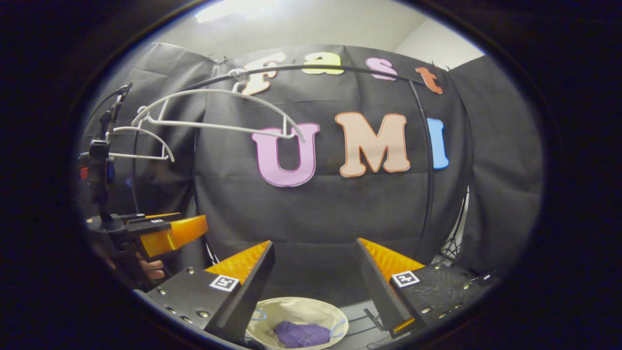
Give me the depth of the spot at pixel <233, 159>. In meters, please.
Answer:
Close to 0.639 meters.
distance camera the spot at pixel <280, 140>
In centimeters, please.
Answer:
Depth: 65.8 centimeters.
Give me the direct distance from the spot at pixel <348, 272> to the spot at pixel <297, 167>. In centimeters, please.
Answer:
63.5 centimeters or so.
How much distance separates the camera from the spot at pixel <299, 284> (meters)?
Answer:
0.635 meters from the camera.
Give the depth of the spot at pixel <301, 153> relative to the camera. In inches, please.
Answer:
That's 25.3 inches.
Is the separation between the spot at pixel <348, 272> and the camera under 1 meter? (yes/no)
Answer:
Yes.
